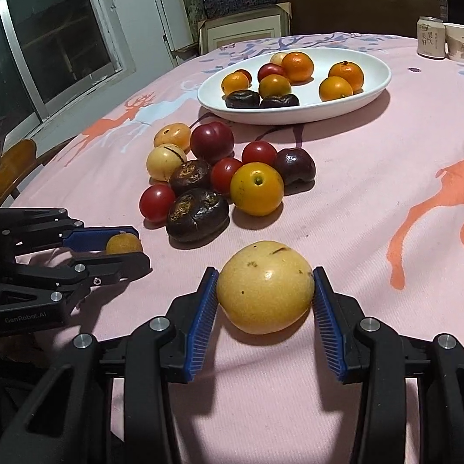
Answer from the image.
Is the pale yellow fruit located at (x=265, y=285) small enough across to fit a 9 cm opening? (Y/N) Y
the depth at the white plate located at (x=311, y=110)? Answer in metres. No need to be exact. 0.23 m
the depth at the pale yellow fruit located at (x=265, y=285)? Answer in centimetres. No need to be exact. 10 cm
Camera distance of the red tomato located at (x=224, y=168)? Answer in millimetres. 199 mm
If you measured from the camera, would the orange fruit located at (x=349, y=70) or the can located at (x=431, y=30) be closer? the orange fruit
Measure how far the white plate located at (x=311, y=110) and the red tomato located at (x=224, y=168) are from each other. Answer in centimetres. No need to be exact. 10 cm
